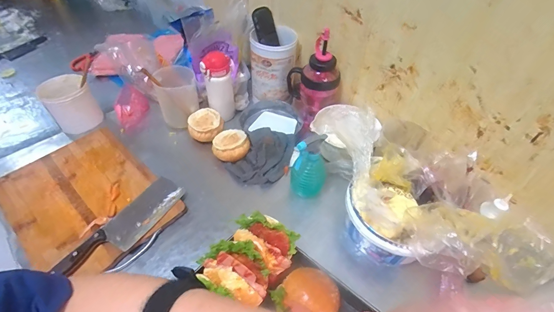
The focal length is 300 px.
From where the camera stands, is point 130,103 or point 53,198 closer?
point 53,198

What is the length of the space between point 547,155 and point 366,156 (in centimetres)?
30.6

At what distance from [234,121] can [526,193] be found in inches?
27.06

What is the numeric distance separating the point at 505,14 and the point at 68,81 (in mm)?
991

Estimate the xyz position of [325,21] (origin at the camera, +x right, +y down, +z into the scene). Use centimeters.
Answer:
(11.8, -32.5, 71.7)

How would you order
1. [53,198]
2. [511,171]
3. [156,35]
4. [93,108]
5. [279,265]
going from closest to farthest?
[279,265]
[511,171]
[53,198]
[93,108]
[156,35]

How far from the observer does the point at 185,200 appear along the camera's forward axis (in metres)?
0.678

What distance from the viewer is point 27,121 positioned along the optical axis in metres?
0.871

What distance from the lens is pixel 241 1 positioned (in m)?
0.859

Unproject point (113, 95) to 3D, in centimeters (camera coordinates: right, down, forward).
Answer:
(-56.6, -21.0, 102.6)

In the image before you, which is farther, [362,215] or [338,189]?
[338,189]

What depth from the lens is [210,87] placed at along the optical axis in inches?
31.29

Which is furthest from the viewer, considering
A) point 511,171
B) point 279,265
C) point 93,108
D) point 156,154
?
point 93,108

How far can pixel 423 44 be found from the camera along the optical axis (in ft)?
1.934

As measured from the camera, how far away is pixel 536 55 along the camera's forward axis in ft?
1.558

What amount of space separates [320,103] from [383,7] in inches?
10.79

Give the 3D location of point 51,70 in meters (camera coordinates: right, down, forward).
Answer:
(-0.764, -0.288, 1.006)

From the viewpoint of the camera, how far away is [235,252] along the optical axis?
50.7 cm

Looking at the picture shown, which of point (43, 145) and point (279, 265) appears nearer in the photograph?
point (279, 265)

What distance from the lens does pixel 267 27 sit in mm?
780

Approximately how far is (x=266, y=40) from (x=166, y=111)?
0.326m

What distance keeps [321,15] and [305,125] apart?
279 millimetres

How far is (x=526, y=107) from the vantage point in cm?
51.5
